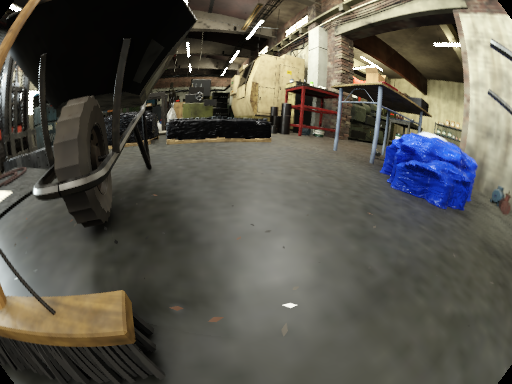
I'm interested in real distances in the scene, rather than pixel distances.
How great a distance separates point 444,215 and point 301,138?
2613 mm

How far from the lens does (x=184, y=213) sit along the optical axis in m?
0.499

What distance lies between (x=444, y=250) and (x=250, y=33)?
776.8cm

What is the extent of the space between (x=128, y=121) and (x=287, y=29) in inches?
273.18

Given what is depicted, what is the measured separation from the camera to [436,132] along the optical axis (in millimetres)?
5275

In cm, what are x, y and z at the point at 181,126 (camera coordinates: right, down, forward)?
(-76.6, -67.3, 172.7)

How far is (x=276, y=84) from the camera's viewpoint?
4.412 meters

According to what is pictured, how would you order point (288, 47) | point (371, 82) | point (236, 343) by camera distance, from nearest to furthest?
point (236, 343) → point (371, 82) → point (288, 47)

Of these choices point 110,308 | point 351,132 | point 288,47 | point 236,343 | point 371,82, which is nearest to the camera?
point 110,308

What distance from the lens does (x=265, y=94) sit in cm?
443.4

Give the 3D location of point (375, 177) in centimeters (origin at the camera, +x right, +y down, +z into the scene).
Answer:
(75.6, -9.2, 100.7)

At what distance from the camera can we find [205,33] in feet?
21.810

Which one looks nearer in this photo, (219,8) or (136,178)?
(136,178)

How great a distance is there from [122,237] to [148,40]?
0.498m

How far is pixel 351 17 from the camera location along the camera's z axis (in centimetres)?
246.5

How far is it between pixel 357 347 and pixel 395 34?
7.035 meters

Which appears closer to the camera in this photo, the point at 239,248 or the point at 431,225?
the point at 239,248

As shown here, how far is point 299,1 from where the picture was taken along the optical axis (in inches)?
122.82

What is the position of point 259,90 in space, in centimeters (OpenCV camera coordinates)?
(9.1, -264.0, 434.6)

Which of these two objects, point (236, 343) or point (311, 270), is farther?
point (311, 270)

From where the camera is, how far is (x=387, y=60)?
158.16 inches

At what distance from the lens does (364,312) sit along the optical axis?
0.732ft

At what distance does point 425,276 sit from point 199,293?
1.568ft
